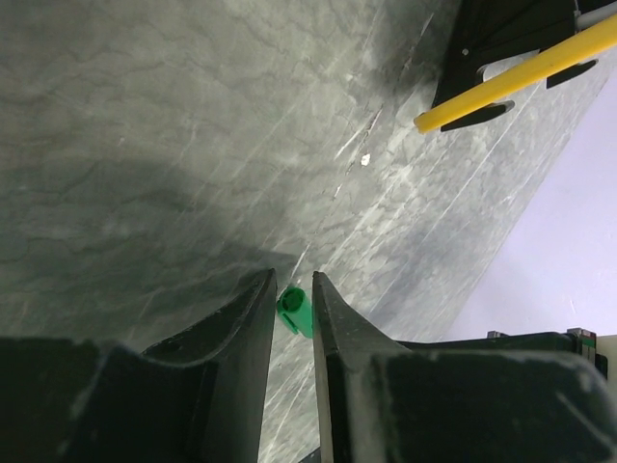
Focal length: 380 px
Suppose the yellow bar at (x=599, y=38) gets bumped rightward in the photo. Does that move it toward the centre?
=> no
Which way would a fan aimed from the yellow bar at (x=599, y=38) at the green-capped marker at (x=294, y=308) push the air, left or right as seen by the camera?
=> left
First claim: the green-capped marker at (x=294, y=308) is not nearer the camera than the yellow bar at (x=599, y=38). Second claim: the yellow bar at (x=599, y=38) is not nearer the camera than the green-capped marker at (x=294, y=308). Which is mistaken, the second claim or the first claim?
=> the second claim
